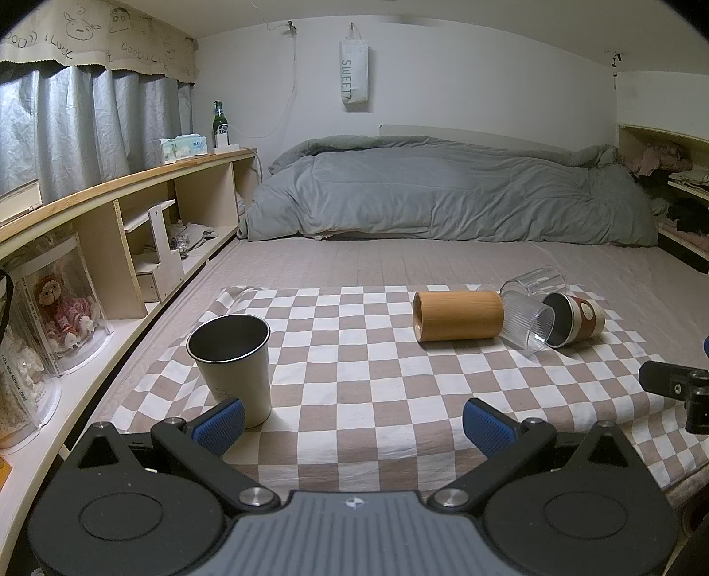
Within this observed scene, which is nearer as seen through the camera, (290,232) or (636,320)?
(636,320)

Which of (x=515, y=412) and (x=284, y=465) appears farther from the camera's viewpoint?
(x=515, y=412)

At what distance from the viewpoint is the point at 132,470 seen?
0.060 meters

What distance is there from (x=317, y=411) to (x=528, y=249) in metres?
1.032

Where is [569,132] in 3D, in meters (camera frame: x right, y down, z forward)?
(1.145, -1.004, 1.257)

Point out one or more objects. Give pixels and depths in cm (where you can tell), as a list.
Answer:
- grey duvet (443, 195): 111.9 cm
- brown-sleeved coffee cup (576, 317): 40.2 cm
- bamboo cup (459, 316): 43.6 cm
- steel cup (233, 363): 27.9 cm
- ribbed clear glass (527, 326)
- checkered cloth (377, 390): 39.1 cm

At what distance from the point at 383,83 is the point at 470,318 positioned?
1311 millimetres

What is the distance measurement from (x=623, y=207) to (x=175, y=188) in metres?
1.966

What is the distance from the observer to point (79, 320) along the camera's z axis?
0.464m

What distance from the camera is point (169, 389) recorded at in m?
0.414

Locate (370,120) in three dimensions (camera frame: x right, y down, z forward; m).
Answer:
(0.079, -0.910, 1.296)

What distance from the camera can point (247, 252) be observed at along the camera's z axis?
3.293 ft

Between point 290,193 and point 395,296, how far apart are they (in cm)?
69.7

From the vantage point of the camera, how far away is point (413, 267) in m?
0.921

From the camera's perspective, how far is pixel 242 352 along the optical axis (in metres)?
0.347

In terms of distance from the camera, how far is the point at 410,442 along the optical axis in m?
0.323

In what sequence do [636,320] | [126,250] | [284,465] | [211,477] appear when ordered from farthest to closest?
[636,320] → [126,250] → [284,465] → [211,477]

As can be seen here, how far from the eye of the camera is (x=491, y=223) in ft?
3.700
